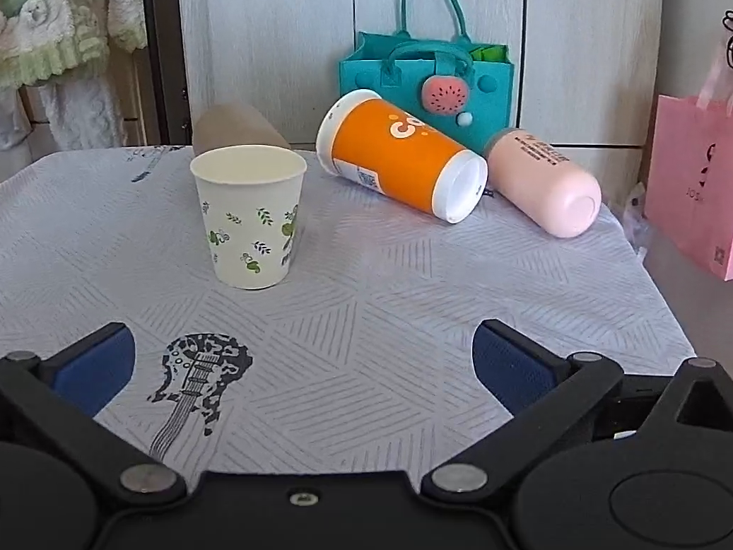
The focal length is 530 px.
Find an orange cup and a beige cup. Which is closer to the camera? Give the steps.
Orange cup: pixel (372, 143), depth ≈ 43.3 cm
Beige cup: pixel (250, 188), depth ≈ 30.6 cm
Comparison: 30.6 < 43.3
Answer: beige cup
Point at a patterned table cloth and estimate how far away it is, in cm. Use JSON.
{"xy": [344, 367], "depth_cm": 27.7}
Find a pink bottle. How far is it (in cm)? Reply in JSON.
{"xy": [544, 184], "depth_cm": 37.8}
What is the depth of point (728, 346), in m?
0.691
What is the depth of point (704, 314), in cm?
77.1
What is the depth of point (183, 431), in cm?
23.7
